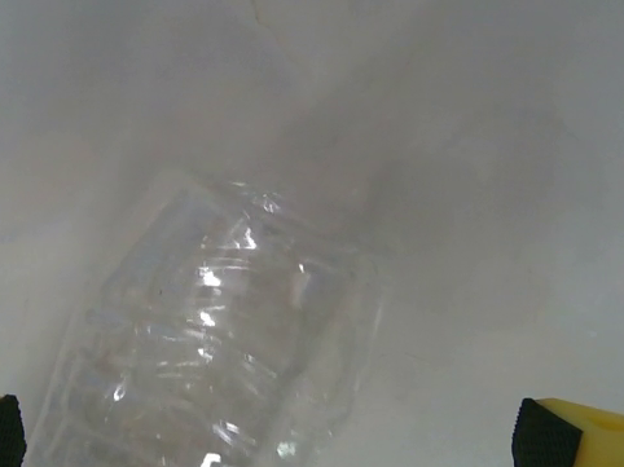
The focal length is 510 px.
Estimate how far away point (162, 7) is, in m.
0.154
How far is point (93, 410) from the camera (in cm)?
17.2
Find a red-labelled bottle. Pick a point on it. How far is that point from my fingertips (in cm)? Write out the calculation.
Where the fingertips would meet: at (270, 424), depth ≈ 9.4 cm
Red-labelled bottle: at (214, 386), depth ≈ 15.9 cm
Forward = object depth − fingertip depth = 15.9 − 9.4 = 6.5 cm
Right of the fingertips ≈ -1.6 cm
Down from the fingertips ≈ 1.1 cm
Distance = √(forward² + right² + down²) = √(6.5² + (-1.6)² + 1.1²) = 6.8 cm
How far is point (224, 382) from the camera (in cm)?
15.8
